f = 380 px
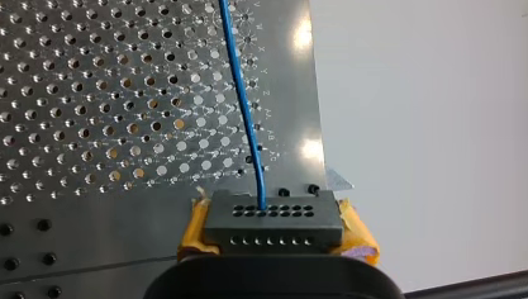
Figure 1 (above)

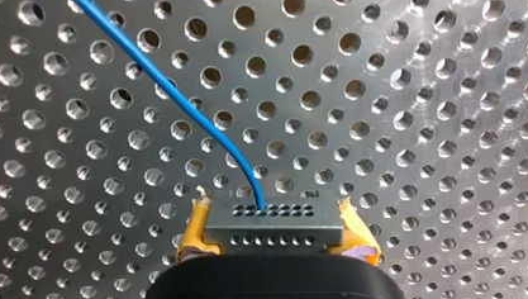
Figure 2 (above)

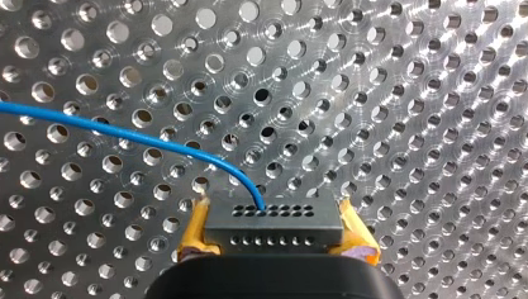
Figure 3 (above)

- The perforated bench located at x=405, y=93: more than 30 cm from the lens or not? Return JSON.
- {"result": false}
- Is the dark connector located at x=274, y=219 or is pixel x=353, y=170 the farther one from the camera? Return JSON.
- {"result": "pixel x=353, y=170"}
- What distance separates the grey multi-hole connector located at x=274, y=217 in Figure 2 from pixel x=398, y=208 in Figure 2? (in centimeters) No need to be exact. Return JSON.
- {"result_cm": 11}
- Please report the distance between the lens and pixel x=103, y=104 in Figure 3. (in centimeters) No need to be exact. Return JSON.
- {"result_cm": 18}
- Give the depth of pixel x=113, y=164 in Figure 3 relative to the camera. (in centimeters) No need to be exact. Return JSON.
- {"result_cm": 19}
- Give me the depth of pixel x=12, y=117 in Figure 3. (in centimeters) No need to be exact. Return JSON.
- {"result_cm": 18}
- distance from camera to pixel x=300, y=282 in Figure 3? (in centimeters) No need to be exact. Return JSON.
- {"result_cm": 8}
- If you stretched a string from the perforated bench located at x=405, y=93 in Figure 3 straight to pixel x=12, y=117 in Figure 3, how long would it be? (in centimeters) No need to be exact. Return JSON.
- {"result_cm": 19}
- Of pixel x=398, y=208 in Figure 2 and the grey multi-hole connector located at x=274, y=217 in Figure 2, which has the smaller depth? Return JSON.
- {"result": "grey multi-hole connector located at x=274, y=217 in Figure 2"}
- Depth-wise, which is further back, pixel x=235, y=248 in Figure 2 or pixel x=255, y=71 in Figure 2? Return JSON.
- {"result": "pixel x=255, y=71 in Figure 2"}
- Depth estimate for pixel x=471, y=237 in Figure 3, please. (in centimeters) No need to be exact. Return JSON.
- {"result_cm": 24}
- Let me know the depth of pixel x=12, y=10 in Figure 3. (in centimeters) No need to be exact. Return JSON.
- {"result_cm": 17}
